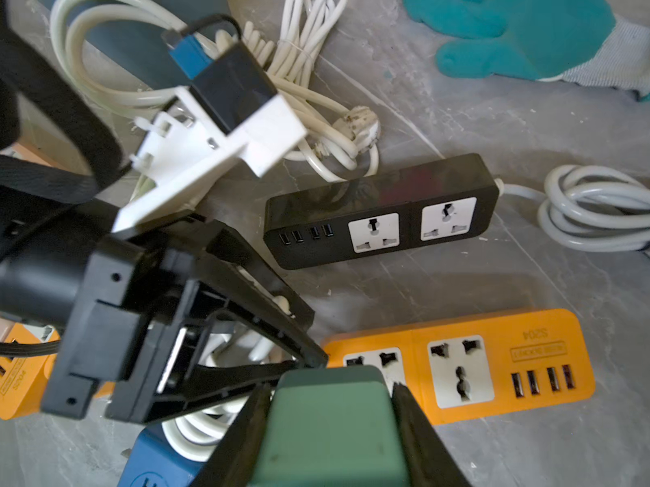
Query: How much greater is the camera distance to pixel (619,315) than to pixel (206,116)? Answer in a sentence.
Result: Behind pixel (206,116), at a greater camera distance, sits pixel (619,315), by 3.2 inches.
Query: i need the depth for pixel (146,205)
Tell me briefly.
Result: The distance from the camera to pixel (146,205) is 4.1 inches.
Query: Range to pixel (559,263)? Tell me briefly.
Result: The camera depth at pixel (559,263) is 8.1 inches.
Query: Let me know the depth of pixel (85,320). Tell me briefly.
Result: The camera's distance to pixel (85,320) comes out to 3.6 inches.
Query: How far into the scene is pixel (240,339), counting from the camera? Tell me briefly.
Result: The camera's distance to pixel (240,339) comes out to 5.4 inches.
